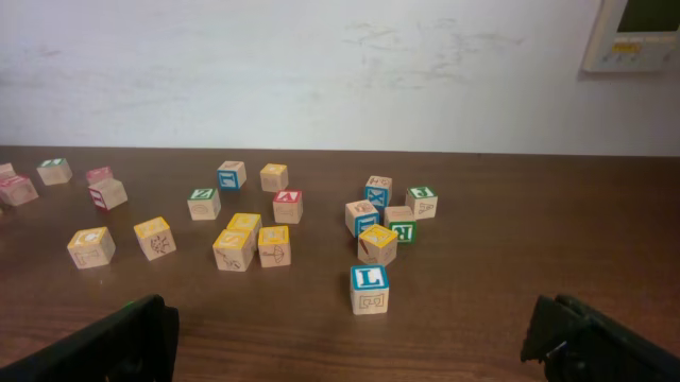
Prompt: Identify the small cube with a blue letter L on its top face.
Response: It is a wooden alphabet block.

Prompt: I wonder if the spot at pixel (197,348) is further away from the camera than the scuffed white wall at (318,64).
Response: Nope

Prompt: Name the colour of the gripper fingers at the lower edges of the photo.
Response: The gripper fingers are black.

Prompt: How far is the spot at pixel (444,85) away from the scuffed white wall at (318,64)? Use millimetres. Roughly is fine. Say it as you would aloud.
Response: Two hundred twelve millimetres

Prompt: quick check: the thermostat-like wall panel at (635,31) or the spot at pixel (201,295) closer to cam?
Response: The spot at pixel (201,295)

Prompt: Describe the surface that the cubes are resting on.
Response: A dark brown wooden tabletop

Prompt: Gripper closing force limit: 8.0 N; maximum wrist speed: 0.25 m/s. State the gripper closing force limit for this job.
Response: 8.0 N

